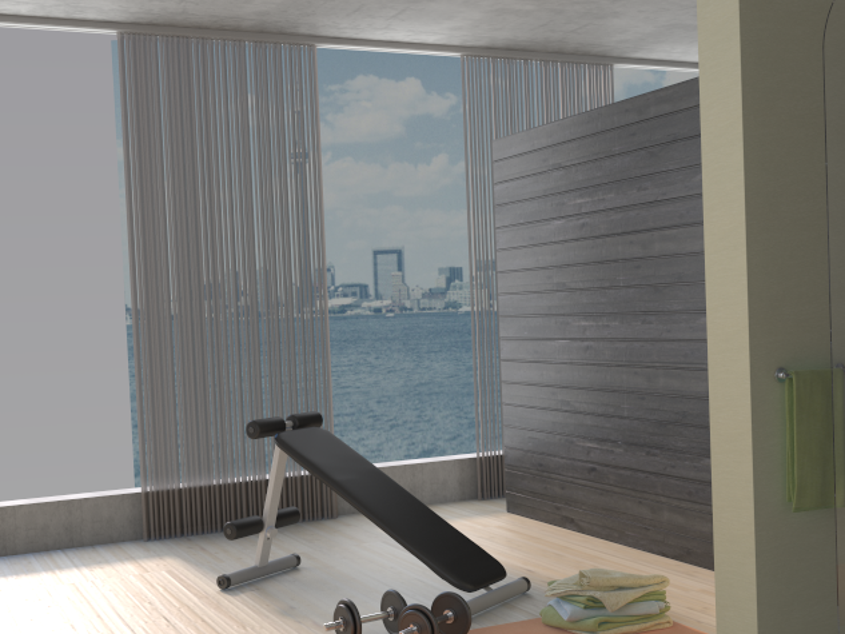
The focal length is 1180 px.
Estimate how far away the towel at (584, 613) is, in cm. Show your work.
Opposite edges: (548, 603), (666, 606)
Actual size ≈ 43.7 cm
Apparent size = √((666 - 548)² + (606 - 603)²) = 118 px
Distance = focal length × actual size / apparent size = 1180 × 43.7 / 118 = 437.0 cm
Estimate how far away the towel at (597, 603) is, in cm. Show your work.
Opposite edges: (557, 598), (666, 593)
Actual size ≈ 40.6 cm
Apparent size = √((666 - 557)² + (598 - 593)²) = 109 px
Distance = focal length × actual size / apparent size = 1180 × 40.6 / 109 = 439.5 cm
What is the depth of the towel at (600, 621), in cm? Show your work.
Opposite edges: (540, 617), (672, 622)
Actual size ≈ 48.8 cm
Apparent size = √((672 - 540)² + (622 - 617)²) = 132 px
Distance = focal length × actual size / apparent size = 1180 × 48.8 / 132 = 436.2 cm
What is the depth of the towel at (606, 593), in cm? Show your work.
Opposite edges: (547, 586), (665, 597)
Actual size ≈ 44.0 cm
Apparent size = √((665 - 547)² + (597 - 586)²) = 119 px
Distance = focal length × actual size / apparent size = 1180 × 44.0 / 119 = 436.3 cm
